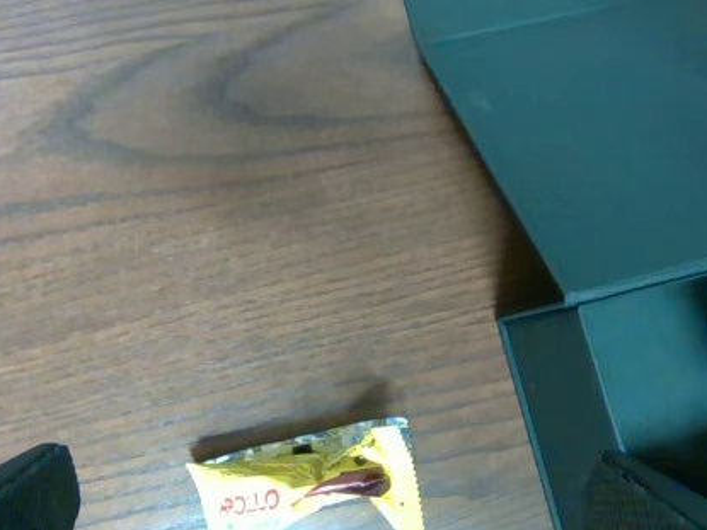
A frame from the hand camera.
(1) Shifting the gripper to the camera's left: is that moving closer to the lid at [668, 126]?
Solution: no
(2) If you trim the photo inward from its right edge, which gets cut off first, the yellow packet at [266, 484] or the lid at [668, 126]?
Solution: the lid
